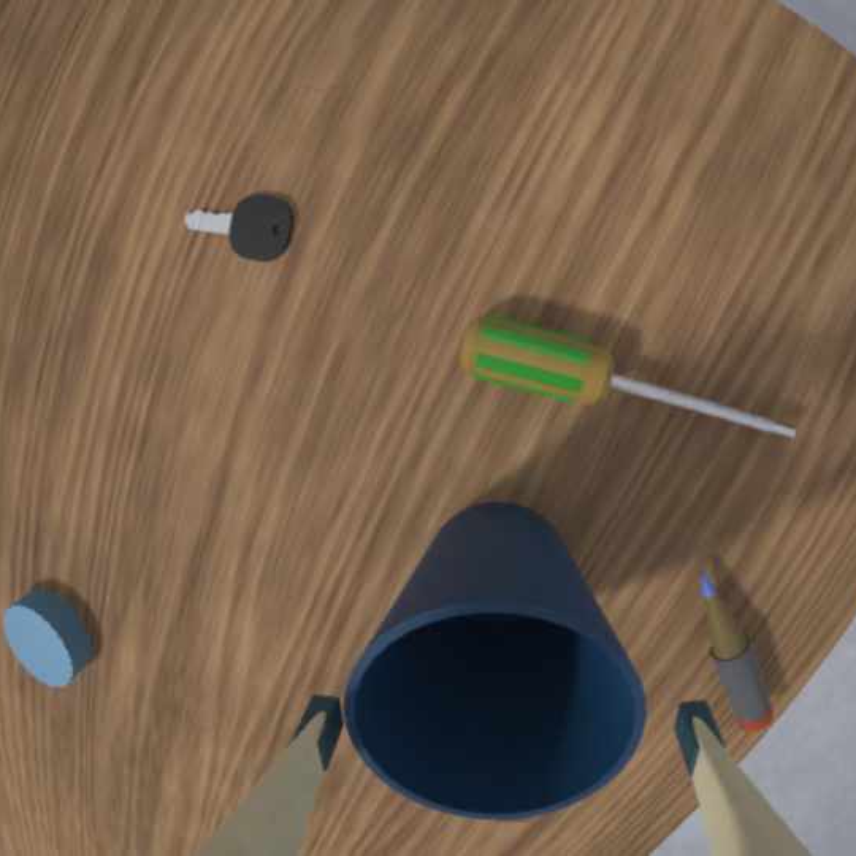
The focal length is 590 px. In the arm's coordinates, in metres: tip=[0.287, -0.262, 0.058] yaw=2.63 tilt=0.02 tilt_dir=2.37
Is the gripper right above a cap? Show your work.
Cap: at (48, 638)
Spot straight below the gripper: (507, 590)
Error right in the image ≈ -0.235 m
Error up in the image ≈ -0.040 m
Image right, in the arm's axes = (cos(yaw), sin(yaw)) = (cos(2.63), sin(2.63)) = (-0.872, 0.490)
Image up, in the arm's axes = (-sin(yaw), cos(yaw)) = (-0.490, -0.872)
Move = error right * image right + error up * image up = -0.235 * (-0.872, 0.490) + (-0.040) * (-0.490, -0.872) = (0.225, -0.080) m
Target = tip + move = (0.287, -0.262) + (0.225, -0.080) = (0.512, -0.342) m
Length of the move = sqrt(0.225^2 + (-0.080)^2) = 0.239 m
Lined up (within 0.02 m)? 0.239 >= 0.02, so no
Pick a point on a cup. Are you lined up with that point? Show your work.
Cup: at (495, 676)
Spot straight below the gripper: (507, 590)
Error right in the image ≈ -0.005 m
Error up in the image ≈ -0.020 m
Image right, in the arm's axes = (cos(yaw), sin(yaw)) = (cos(2.63), sin(2.63)) = (-0.872, 0.490)
Image up, in the arm's axes = (-sin(yaw), cos(yaw)) = (-0.490, -0.872)
Move = error right * image right + error up * image up = -0.005 * (-0.872, 0.490) + (-0.020) * (-0.490, -0.872) = (0.014, 0.015) m
Target = tip + move = (0.287, -0.262) + (0.014, 0.015) = (0.301, -0.247) m
Length of the move = sqrt(0.014^2 + 0.015^2) = 0.021 m
Lined up (within 0.02 m)? 0.021 >= 0.02, so no
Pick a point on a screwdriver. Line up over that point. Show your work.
Screwdriver: at (576, 371)
Spot straight below the gripper: (507, 590)
Error right in the image ≈ 0.023 m
Error up in the image ≈ 0.091 m
Image right, in the arm's axes = (cos(yaw), sin(yaw)) = (cos(2.63), sin(2.63)) = (-0.872, 0.490)
Image up, in the arm's axes = (-sin(yaw), cos(yaw)) = (-0.490, -0.872)
Move = error right * image right + error up * image up = 0.023 * (-0.872, 0.490) + 0.091 * (-0.490, -0.872) = (-0.065, -0.068) m
Target = tip + move = (0.287, -0.262) + (-0.065, -0.068) = (0.222, -0.330) m
Length of the move = sqrt((-0.065)^2 + (-0.068)^2) = 0.094 m
Already lined up (within 0.02 m)? 0.094 >= 0.02, so no
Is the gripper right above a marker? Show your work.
Marker: at (736, 664)
Spot straight below the gripper: (507, 590)
Error right in the image ≈ 0.098 m
Error up in the image ≈ -0.033 m
Image right, in the arm's axes = (cos(yaw), sin(yaw)) = (cos(2.63), sin(2.63)) = (-0.872, 0.490)
Image up, in the arm's axes = (-sin(yaw), cos(yaw)) = (-0.490, -0.872)
Move = error right * image right + error up * image up = 0.098 * (-0.872, 0.490) + (-0.033) * (-0.490, -0.872) = (-0.069, 0.077) m
Target = tip + move = (0.287, -0.262) + (-0.069, 0.077) = (0.218, -0.185) m
Length of the move = sqrt((-0.069)^2 + 0.077^2) = 0.103 m
Lined up (within 0.02 m)? 0.103 >= 0.02, so no
